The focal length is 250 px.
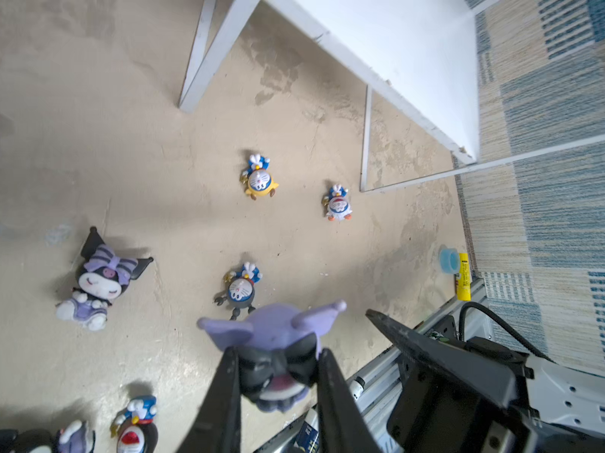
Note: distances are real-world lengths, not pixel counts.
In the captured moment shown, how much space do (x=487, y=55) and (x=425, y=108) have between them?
1.891ft

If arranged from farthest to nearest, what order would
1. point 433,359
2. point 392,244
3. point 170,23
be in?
point 392,244 > point 170,23 > point 433,359

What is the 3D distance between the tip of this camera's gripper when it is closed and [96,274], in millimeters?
169

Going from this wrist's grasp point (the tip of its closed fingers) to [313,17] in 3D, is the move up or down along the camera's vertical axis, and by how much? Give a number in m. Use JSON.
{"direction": "up", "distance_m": 0.167}

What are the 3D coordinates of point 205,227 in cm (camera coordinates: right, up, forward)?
(-10.2, -0.1, 26.1)

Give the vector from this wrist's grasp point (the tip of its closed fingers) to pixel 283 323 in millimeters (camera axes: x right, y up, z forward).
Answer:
(-2, 13, 4)

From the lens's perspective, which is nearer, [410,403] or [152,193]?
[410,403]

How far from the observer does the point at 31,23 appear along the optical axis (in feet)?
0.617

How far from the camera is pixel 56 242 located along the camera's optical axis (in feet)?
0.624

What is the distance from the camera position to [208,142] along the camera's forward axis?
0.270 m

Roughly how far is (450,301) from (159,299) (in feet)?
1.890

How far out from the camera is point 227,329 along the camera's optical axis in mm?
92

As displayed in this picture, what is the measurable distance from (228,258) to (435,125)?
0.238 meters

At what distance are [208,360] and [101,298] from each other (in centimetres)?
11.5

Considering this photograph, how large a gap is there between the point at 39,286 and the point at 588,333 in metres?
0.895

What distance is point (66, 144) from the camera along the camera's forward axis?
0.197 m

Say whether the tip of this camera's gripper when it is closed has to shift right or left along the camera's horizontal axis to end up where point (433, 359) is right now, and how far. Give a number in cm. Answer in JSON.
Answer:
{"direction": "right", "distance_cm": 8.1}

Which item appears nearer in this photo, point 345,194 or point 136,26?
point 136,26

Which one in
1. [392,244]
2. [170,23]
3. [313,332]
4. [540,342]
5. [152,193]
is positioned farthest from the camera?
[540,342]

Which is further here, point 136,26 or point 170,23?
point 170,23

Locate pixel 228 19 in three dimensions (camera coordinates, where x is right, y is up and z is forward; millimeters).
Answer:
(-46, 120, 152)

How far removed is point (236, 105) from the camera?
0.294 m

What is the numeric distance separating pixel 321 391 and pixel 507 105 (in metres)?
0.765

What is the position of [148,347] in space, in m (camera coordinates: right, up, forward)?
(-0.138, -0.102, 0.223)

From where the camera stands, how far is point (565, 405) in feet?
0.653

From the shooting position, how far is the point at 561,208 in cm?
56.1

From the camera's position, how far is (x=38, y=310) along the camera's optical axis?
0.181 m
